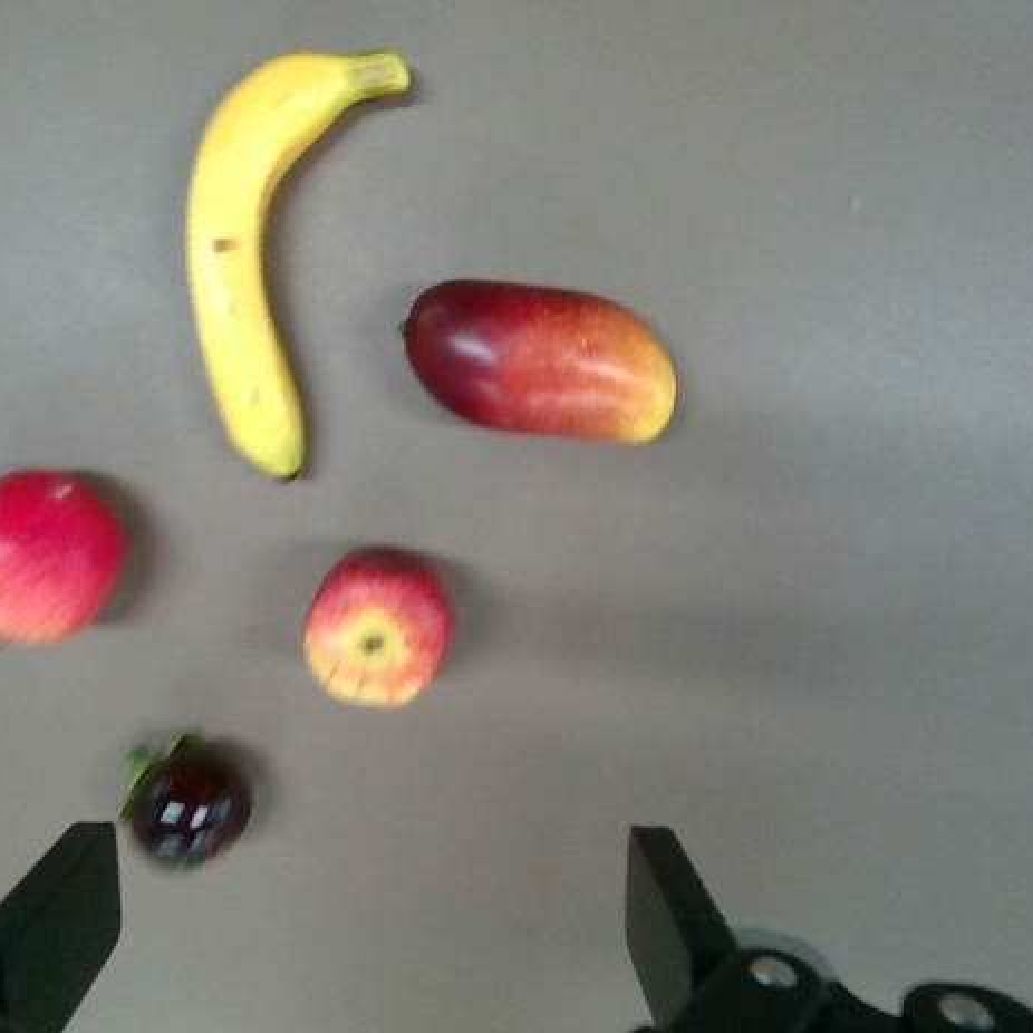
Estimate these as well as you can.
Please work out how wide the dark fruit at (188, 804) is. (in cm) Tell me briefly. 5.8 cm, roughly.
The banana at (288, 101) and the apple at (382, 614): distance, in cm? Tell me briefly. approx 22.3 cm
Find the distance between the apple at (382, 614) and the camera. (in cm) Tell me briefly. 37.7 cm.
